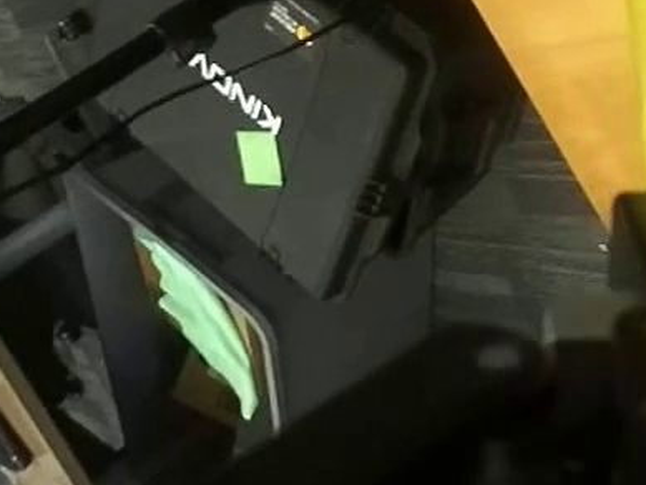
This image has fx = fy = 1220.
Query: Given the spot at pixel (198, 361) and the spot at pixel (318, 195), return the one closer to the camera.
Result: The spot at pixel (318, 195)
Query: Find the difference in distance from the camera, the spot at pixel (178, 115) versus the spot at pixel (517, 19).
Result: 1.24 metres
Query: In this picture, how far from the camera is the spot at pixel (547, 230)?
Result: 2.04 metres
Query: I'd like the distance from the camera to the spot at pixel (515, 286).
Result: 2.20 metres
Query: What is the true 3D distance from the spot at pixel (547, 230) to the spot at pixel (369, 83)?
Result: 0.58 metres
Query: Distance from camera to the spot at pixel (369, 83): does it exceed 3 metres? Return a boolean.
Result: False
